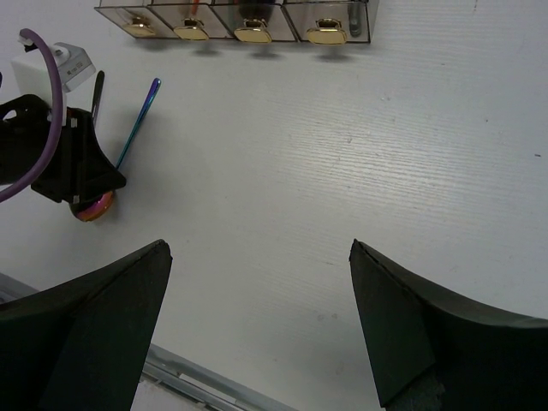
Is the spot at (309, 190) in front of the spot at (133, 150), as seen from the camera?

Yes

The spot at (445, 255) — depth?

Approx. 30.9 centimeters

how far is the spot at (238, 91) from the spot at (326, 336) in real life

Approx. 29.1 centimeters

